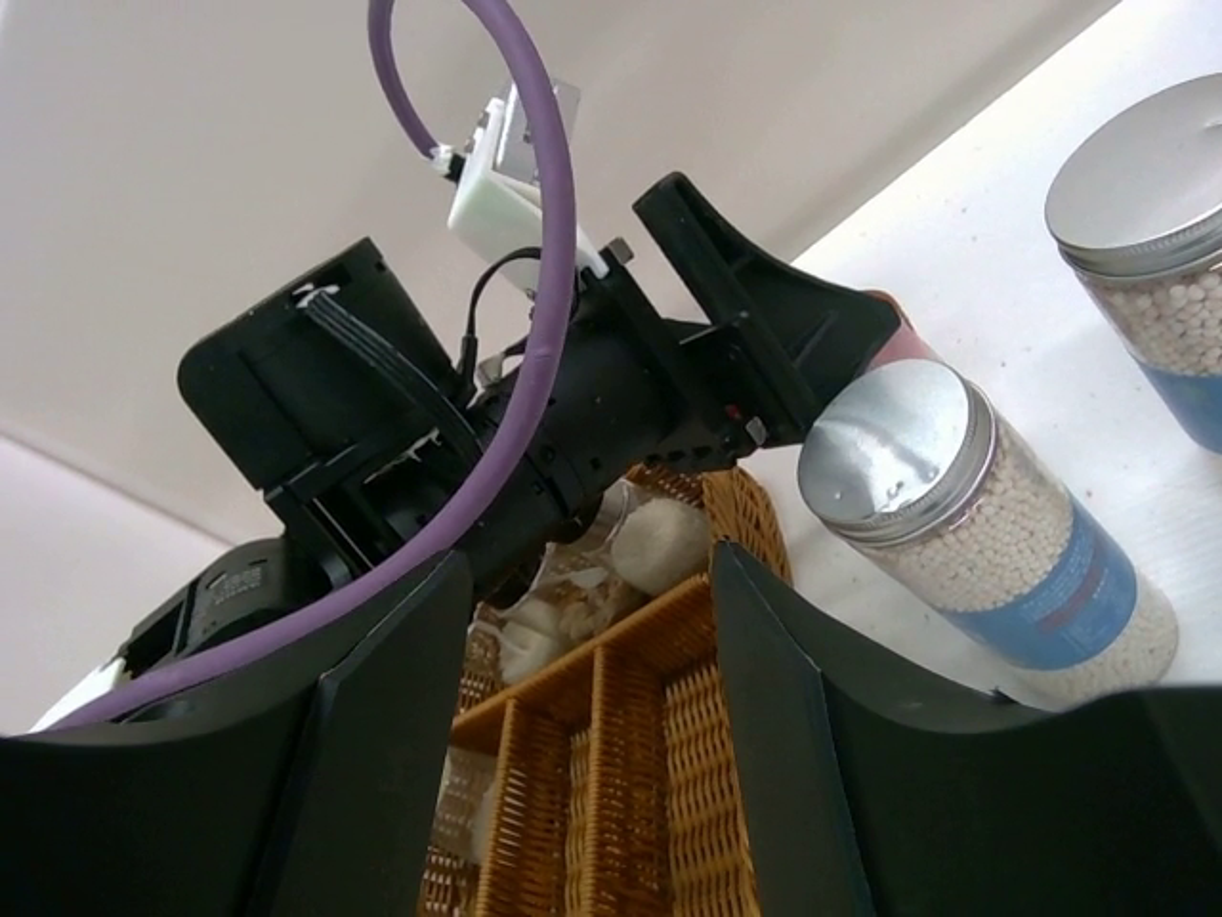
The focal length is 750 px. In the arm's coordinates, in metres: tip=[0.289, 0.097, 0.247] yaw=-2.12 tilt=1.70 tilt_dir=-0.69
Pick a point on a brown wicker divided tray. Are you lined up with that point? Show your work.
Brown wicker divided tray: at (617, 820)
Going straight down, the gripper lands at: (1116, 883)
Error right in the picture ≈ -0.188 m
Error up in the picture ≈ 0.073 m
Picture right, in the arm's axes = (cos(yaw), sin(yaw)) = (cos(-2.12), sin(-2.12)) = (-0.522, -0.853)
Picture up, in the arm's axes = (-sin(yaw), cos(yaw)) = (0.853, -0.522)
Move = error right · picture right + error up · picture up = -0.188 · (-0.522, -0.853) + 0.073 · (0.853, -0.522) = (0.160, 0.122) m
Goal = tip + move = (0.289, 0.097) + (0.160, 0.122) = (0.449, 0.219) m
Distance to move = √(0.160² + 0.122²) = 0.201 m
Lined up (within 0.02 m)? 0.201 ≥ 0.02, so no
